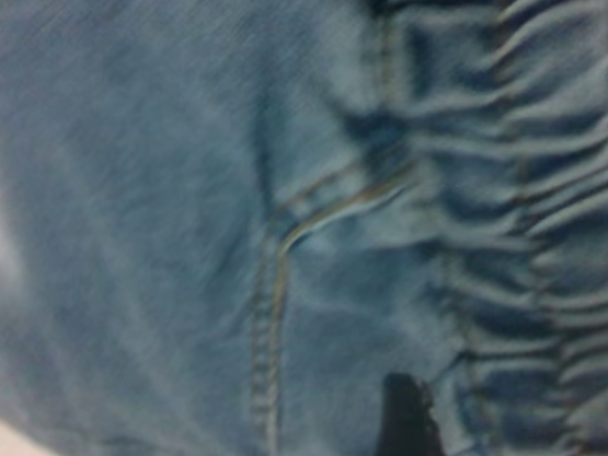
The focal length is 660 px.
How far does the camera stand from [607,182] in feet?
0.350

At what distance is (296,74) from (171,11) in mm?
51

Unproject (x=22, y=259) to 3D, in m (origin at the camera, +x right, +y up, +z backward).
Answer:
(-0.116, -0.013, -0.279)

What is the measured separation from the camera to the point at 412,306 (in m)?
0.142

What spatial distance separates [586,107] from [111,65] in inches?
5.61

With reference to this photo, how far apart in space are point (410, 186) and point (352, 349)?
4.9cm

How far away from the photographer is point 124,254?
8.87 inches

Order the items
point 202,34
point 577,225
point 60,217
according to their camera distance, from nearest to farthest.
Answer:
point 577,225 → point 202,34 → point 60,217

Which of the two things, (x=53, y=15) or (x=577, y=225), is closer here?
(x=577, y=225)

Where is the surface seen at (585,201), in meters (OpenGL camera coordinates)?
(0.046, 0.004, -0.109)

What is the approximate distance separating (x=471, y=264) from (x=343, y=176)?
0.033 m

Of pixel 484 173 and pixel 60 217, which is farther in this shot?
pixel 60 217

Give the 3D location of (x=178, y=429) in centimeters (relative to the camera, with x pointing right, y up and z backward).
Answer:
(-4.3, -6.9, -22.9)

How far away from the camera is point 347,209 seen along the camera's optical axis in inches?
5.70

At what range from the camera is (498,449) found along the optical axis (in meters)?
0.137

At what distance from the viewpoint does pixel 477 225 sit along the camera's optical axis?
123 mm

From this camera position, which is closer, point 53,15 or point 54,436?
point 53,15

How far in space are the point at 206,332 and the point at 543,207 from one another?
0.119m

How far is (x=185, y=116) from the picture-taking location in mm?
183

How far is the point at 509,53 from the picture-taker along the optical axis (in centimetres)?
11.1

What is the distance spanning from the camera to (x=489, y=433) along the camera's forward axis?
0.137 meters

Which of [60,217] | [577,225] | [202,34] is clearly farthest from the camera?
[60,217]

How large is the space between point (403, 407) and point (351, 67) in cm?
6.5
